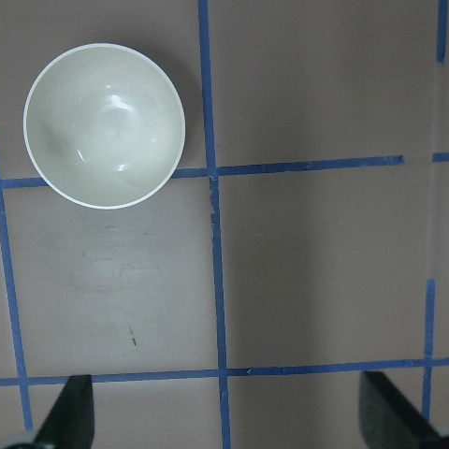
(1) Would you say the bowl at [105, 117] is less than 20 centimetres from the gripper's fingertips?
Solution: Nope
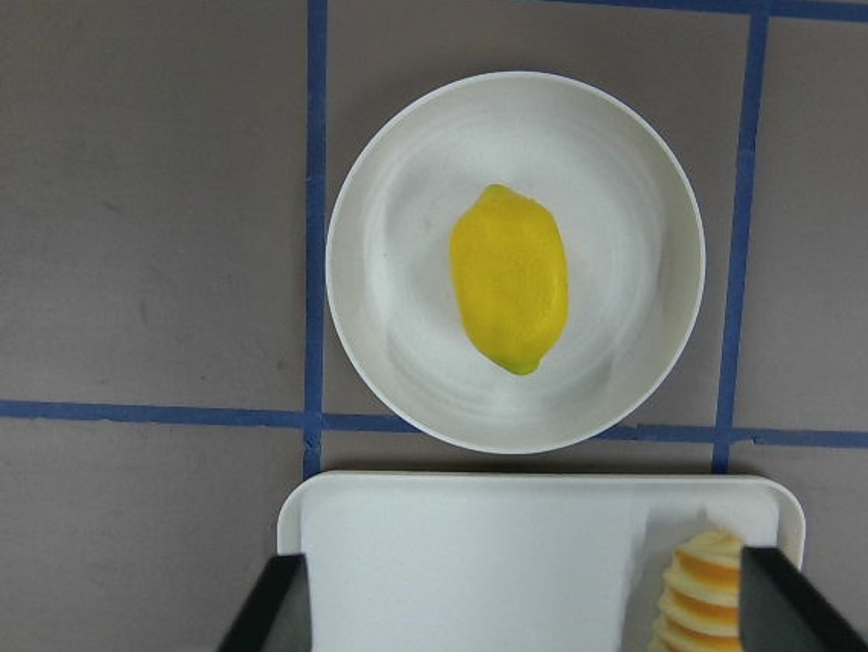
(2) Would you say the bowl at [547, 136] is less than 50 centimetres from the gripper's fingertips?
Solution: Yep
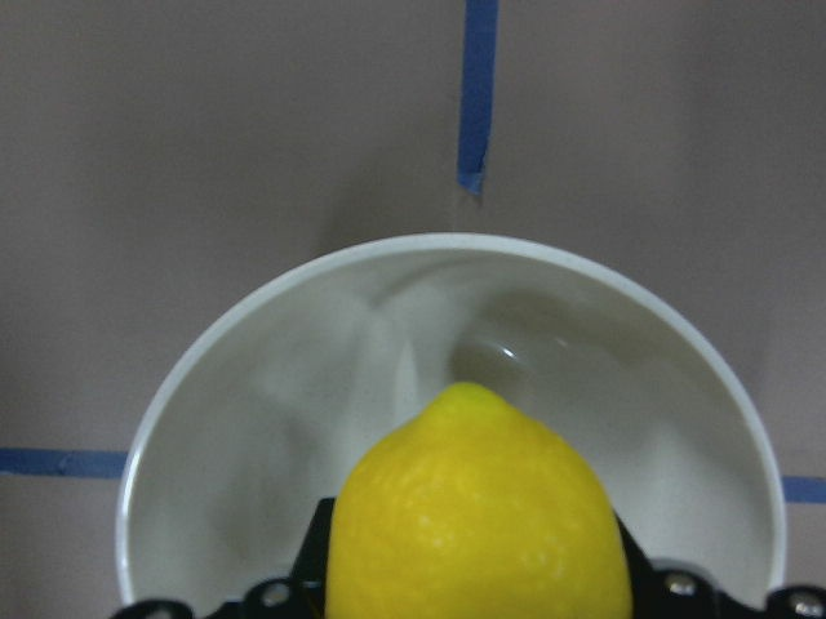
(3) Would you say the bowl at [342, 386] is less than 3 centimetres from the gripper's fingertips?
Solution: Nope
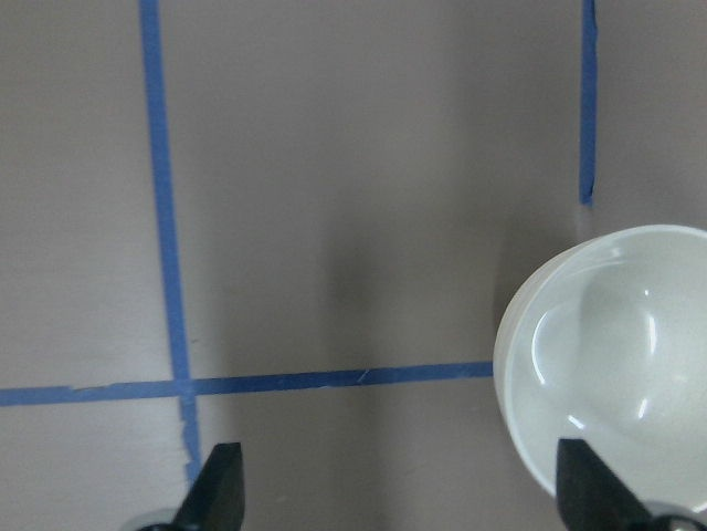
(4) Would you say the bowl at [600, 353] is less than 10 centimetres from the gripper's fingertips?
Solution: Nope
